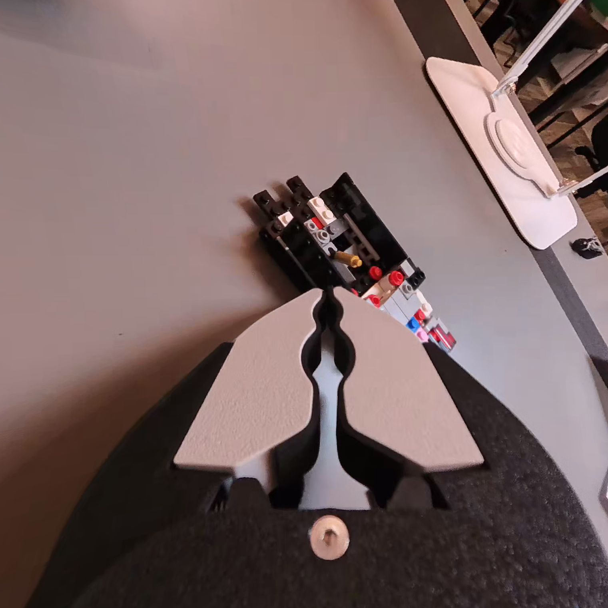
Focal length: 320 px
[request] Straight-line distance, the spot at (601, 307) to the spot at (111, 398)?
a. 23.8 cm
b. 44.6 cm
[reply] b
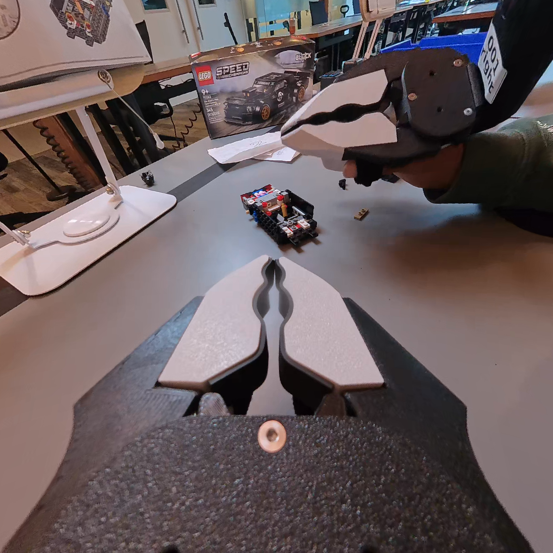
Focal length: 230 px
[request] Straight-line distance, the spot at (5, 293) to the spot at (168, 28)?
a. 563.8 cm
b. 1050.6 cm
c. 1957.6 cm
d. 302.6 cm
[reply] a
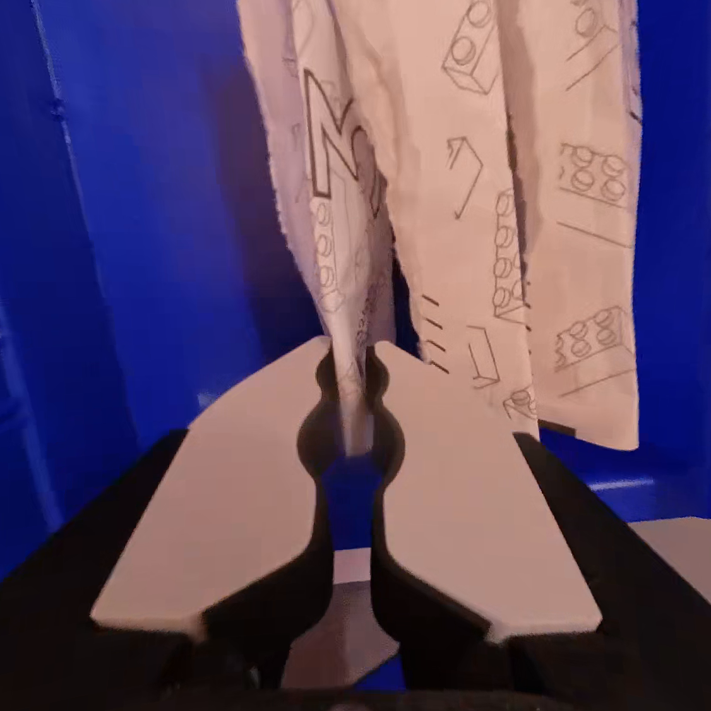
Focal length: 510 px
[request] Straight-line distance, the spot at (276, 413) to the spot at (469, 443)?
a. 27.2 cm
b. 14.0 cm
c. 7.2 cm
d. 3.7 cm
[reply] d
